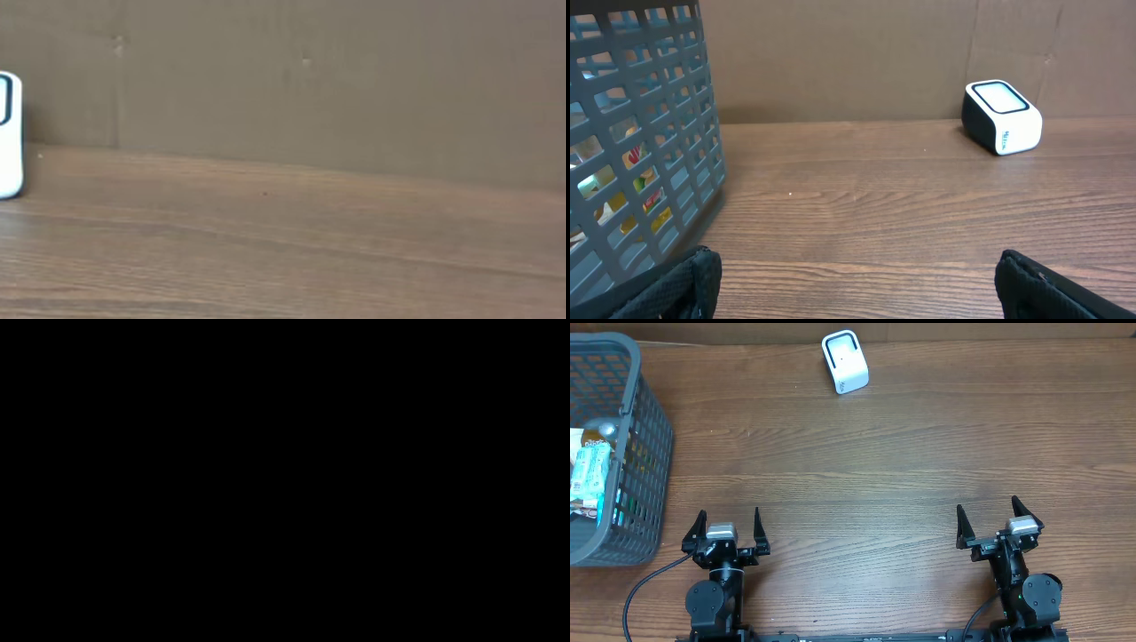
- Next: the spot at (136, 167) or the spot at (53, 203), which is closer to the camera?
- The spot at (53, 203).
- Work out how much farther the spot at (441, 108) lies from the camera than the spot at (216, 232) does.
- Approx. 12.2 cm.
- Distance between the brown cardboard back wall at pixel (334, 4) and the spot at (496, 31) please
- Approx. 15.2 cm.
